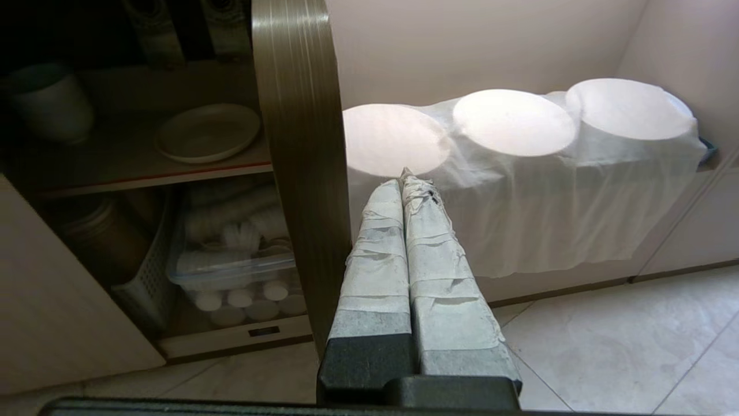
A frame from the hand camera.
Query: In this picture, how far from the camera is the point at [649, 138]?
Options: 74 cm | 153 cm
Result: 74 cm
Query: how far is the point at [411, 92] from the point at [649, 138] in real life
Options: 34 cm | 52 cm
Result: 52 cm
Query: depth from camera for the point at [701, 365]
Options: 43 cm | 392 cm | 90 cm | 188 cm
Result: 90 cm
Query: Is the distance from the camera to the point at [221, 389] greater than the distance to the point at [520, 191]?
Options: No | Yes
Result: Yes
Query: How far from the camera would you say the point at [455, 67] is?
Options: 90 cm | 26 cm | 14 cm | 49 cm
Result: 90 cm
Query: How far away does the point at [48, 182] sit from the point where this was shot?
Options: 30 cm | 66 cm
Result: 66 cm
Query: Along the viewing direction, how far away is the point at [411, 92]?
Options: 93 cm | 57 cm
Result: 93 cm
